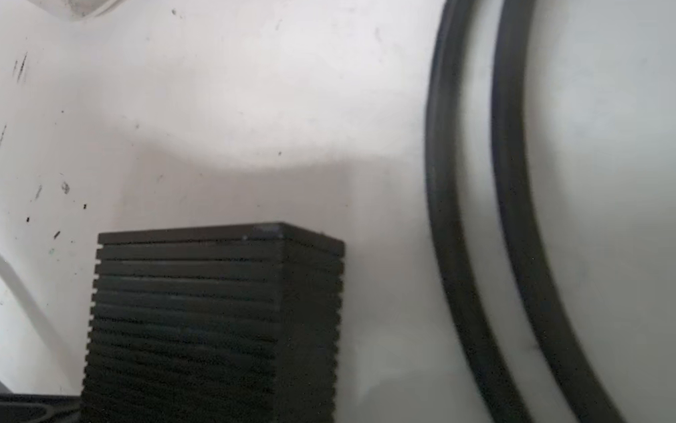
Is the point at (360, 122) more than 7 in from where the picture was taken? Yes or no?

no

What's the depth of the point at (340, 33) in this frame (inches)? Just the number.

5.1

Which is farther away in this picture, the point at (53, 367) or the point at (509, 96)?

point at (53, 367)

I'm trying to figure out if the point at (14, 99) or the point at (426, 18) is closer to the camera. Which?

point at (426, 18)

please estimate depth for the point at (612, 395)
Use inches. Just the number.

3.4

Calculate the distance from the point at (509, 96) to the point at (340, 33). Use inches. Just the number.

2.0

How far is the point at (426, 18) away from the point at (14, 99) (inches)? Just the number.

8.9

